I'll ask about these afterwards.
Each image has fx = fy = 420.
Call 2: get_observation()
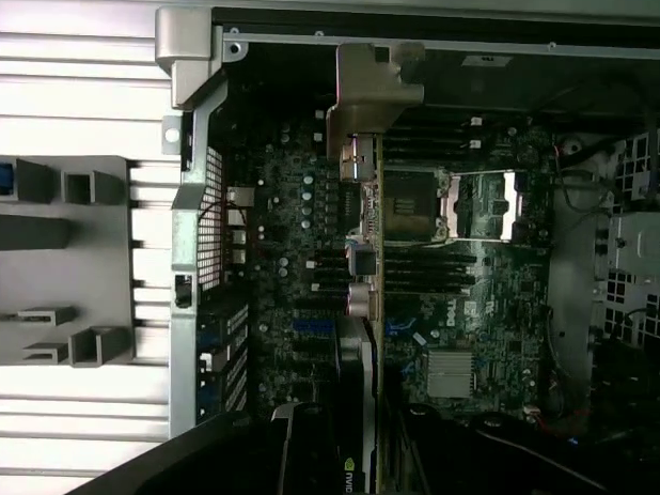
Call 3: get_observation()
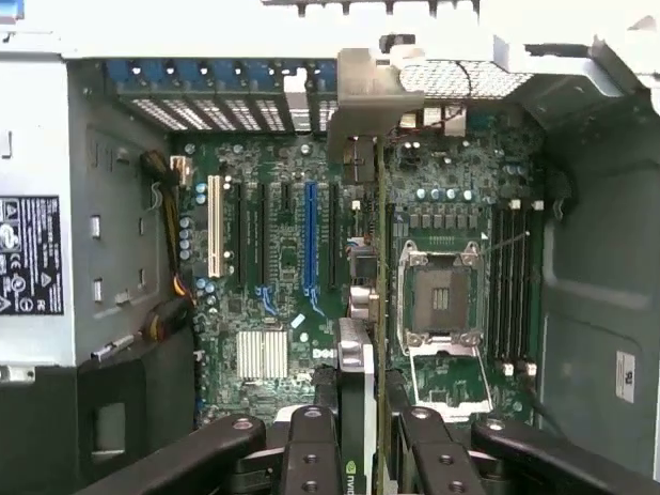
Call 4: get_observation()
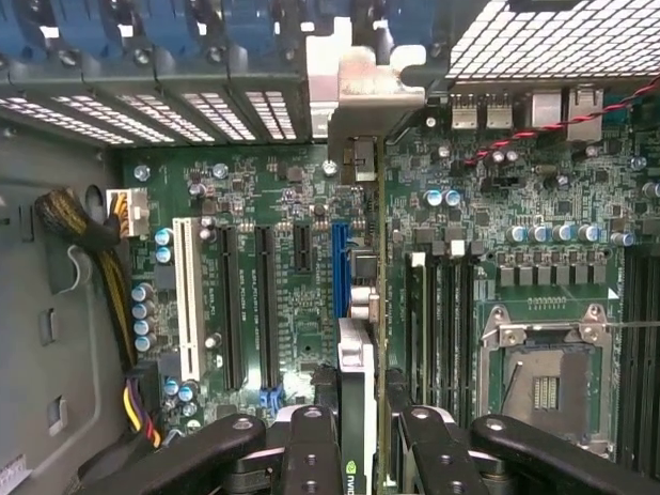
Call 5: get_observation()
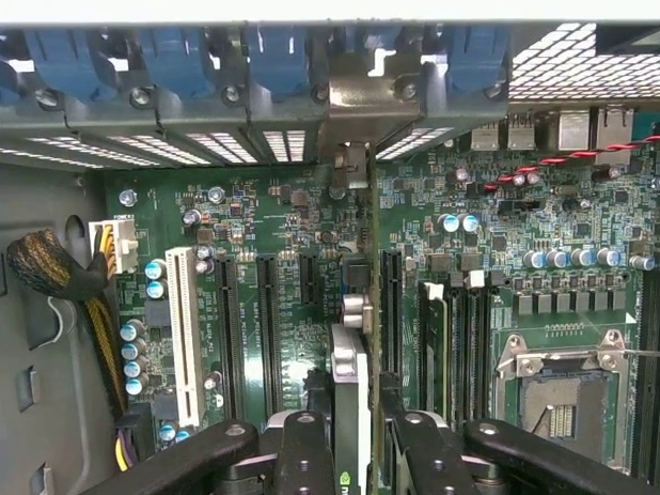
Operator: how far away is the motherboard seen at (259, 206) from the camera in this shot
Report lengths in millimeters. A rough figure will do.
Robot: Somewhere near 207 millimeters.
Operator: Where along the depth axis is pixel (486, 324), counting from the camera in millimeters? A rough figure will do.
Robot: Depth: 218 millimeters.
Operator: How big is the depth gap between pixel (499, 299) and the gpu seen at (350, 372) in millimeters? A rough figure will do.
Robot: Approximately 86 millimeters.
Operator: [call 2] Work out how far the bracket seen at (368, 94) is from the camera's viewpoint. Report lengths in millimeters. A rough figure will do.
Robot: Somewhere near 117 millimeters.
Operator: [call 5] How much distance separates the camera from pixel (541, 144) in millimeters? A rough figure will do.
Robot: Pixel (541, 144) sits about 196 millimeters away.
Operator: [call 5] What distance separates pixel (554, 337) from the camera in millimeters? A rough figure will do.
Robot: 223 millimeters or so.
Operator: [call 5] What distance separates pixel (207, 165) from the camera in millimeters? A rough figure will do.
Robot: Maybe 200 millimeters.
